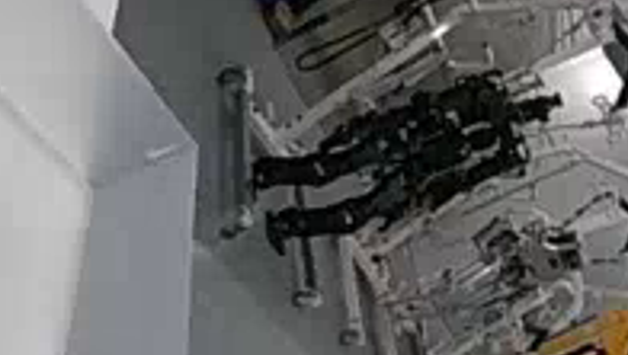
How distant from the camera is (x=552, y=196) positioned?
4449 millimetres

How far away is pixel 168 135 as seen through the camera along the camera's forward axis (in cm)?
47.7

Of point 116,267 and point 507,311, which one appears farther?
point 507,311

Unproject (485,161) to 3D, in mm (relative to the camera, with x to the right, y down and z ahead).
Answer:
(753, -63, 3149)

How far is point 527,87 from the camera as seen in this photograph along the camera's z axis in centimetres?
333.1

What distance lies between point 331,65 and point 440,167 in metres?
1.801

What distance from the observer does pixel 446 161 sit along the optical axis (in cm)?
304.0

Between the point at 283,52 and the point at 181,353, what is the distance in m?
4.422

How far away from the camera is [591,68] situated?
14.876 feet

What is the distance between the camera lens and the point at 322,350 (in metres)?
3.312

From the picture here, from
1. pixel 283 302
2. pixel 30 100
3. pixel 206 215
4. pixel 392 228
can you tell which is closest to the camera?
pixel 30 100

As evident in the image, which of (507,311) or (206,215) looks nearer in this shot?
(206,215)

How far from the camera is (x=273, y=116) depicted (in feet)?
13.019

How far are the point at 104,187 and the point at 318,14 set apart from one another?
4.197 m

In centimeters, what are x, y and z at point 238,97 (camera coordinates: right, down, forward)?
(-38.3, -39.4, 353.1)

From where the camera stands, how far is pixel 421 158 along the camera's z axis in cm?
304.7

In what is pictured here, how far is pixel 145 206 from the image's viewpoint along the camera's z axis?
45.7 centimetres

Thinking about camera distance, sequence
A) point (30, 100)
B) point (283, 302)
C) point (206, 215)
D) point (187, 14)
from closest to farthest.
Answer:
point (30, 100)
point (206, 215)
point (283, 302)
point (187, 14)

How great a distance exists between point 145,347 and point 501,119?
2.770 m

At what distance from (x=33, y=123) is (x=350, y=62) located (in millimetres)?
4260

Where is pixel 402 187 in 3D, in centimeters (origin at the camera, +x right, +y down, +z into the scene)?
(38.9, 5.0, 316.2)

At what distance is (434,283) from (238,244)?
1906mm

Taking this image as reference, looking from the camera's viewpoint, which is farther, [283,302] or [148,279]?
[283,302]
